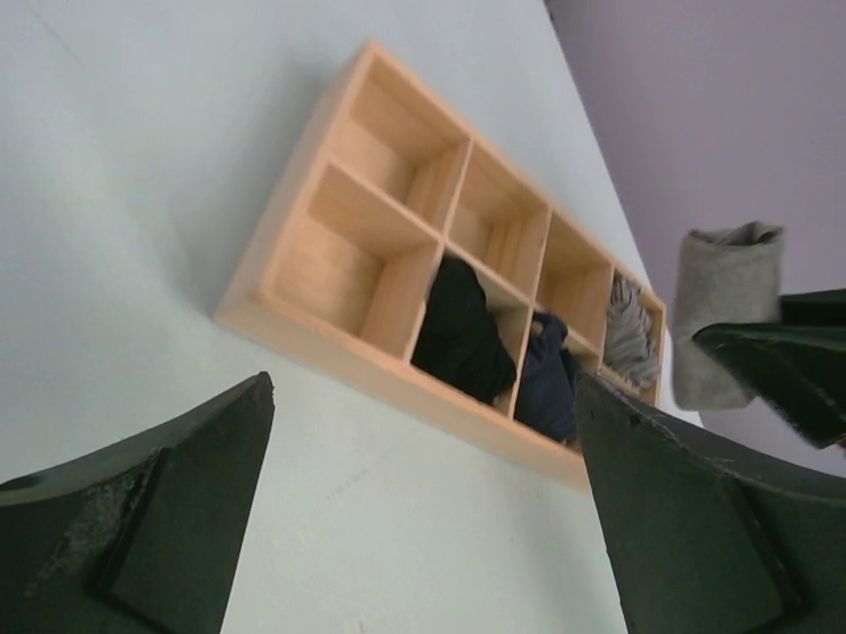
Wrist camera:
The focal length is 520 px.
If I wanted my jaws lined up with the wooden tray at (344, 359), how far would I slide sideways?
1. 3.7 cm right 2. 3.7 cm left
2
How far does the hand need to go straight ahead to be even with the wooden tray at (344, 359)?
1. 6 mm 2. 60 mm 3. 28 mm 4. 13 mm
2
